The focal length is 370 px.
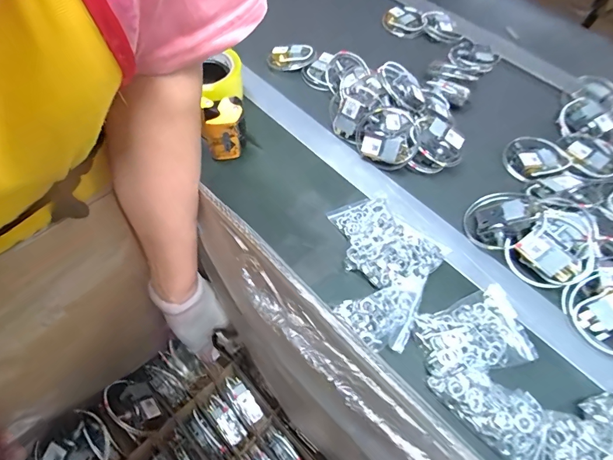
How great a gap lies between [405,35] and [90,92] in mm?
695

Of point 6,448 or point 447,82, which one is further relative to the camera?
point 447,82

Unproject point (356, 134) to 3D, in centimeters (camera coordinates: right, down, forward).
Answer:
(6.6, -13.1, 52.1)

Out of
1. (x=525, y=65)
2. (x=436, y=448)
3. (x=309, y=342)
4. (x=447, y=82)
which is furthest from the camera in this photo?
(x=525, y=65)

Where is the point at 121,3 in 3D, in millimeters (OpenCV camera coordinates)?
(-77, -94, 148)

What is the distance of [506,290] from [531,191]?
16.7 centimetres

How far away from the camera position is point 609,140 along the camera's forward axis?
58.5cm

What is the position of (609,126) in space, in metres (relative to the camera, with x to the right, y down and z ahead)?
(0.451, -0.155, 0.602)

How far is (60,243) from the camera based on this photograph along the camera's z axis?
1.001ft

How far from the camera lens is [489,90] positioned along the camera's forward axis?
65.5cm

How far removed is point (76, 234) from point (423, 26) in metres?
0.68

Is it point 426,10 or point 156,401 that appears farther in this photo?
point 426,10

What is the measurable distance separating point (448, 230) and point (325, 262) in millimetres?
161

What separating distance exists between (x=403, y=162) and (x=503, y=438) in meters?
0.32

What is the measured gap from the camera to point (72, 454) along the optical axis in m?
0.39

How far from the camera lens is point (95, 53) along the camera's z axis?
0.15 m

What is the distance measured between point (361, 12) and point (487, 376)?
741 millimetres

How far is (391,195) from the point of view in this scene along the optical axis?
0.49 meters

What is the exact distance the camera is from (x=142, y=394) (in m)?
0.45

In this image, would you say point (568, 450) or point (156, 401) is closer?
point (568, 450)

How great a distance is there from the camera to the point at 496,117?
2.092 ft

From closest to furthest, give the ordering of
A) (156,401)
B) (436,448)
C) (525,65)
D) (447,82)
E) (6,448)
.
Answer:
(436,448) → (6,448) → (156,401) → (447,82) → (525,65)

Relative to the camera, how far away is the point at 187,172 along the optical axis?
0.984ft
